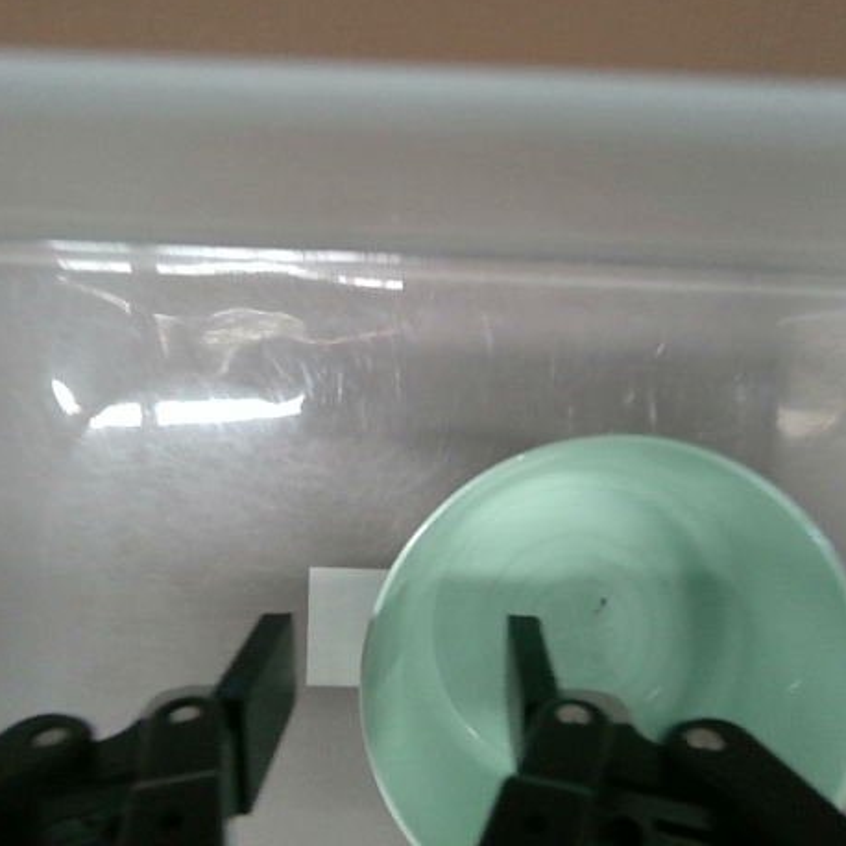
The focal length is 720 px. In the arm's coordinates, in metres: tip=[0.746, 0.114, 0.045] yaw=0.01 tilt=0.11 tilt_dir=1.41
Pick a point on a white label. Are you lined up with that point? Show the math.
White label: pixel (329, 610)
Going straight down, the gripper lands at: (402, 639)
Error right in the picture: about -0.022 m
Error up in the picture: about 0.004 m
Picture right, in the arm's axes = (cos(yaw), sin(yaw)) = (cos(0.01), sin(0.01)) = (1.000, 0.010)
Picture up, in the arm's axes = (-sin(yaw), cos(yaw)) = (-0.010, 1.000)
Move = error right * picture right + error up * picture up = -0.022 * (1.000, 0.010) + 0.004 * (-0.010, 1.000) = (-0.022, 0.004) m
New position = tip + move = (0.746, 0.114) + (-0.022, 0.004) = (0.724, 0.118) m
Length of the move = sqrt((-0.022)^2 + 0.004^2) = 0.022 m
Lined up (within 0.02 m)? 0.022 >= 0.02, so no
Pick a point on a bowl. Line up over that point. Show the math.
Bowl: pixel (658, 625)
Going straight down, the gripper lands at: (402, 639)
Error right in the picture: about 0.075 m
Error up in the picture: about -0.002 m
Picture right, in the arm's axes = (cos(yaw), sin(yaw)) = (cos(0.01), sin(0.01)) = (1.000, 0.010)
Picture up, in the arm's axes = (-sin(yaw), cos(yaw)) = (-0.010, 1.000)
Move = error right * picture right + error up * picture up = 0.075 * (1.000, 0.010) + (-0.002) * (-0.010, 1.000) = (0.075, -0.001) m
New position = tip + move = (0.746, 0.114) + (0.075, -0.001) = (0.821, 0.113) m
Length of the move = sqrt(0.075^2 + (-0.001)^2) = 0.075 m
Already lined up (within 0.02 m)? 0.075 >= 0.02, so no
